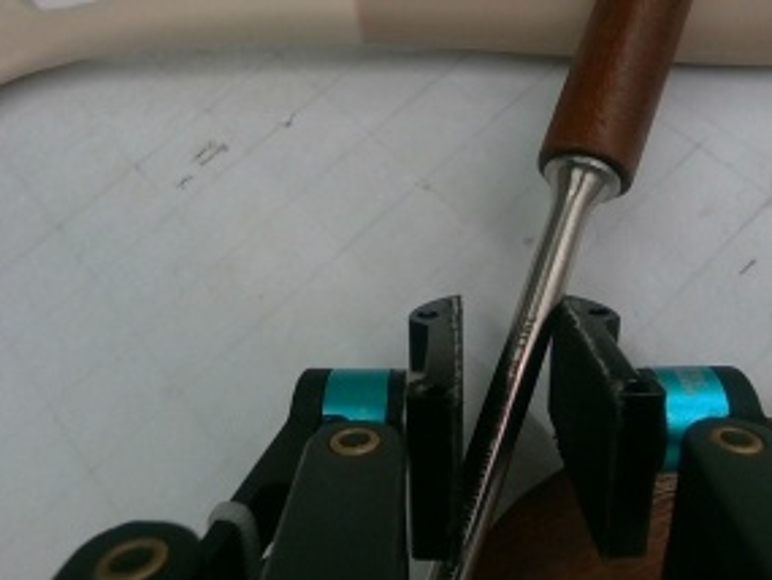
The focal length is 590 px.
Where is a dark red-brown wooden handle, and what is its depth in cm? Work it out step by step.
Position in the image: (616, 79)
Opposite edges: (570, 70), (658, 99)
Apparent size = √((658 - 570)² + (99 - 70)²) = 93 px
True size ≈ 1.6 cm
Depth = focal length · true size / apparent size = 590 · 1.6 / 93 = 10.2 cm
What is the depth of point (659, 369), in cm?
8.0
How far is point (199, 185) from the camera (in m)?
0.14
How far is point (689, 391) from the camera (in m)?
0.08
